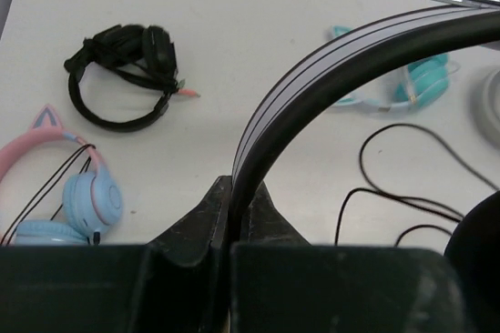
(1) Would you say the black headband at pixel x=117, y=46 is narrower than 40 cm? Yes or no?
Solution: Yes.
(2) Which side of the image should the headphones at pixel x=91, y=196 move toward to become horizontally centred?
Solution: right
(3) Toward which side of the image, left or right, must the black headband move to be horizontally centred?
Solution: right
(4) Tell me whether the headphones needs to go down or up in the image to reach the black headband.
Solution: up
